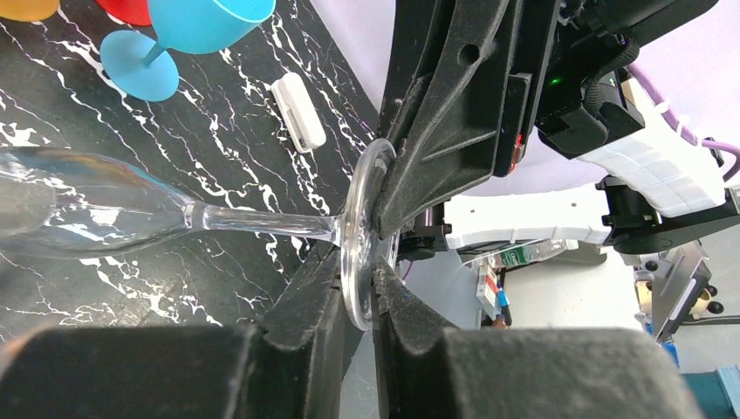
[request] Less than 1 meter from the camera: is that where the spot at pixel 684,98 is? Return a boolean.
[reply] true
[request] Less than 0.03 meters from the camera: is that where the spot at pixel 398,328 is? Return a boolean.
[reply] false
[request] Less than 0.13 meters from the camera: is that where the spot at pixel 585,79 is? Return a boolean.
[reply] false
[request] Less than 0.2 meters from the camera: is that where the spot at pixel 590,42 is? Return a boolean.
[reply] false
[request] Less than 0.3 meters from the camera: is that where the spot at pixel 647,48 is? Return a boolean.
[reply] false
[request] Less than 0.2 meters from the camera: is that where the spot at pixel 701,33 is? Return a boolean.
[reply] false
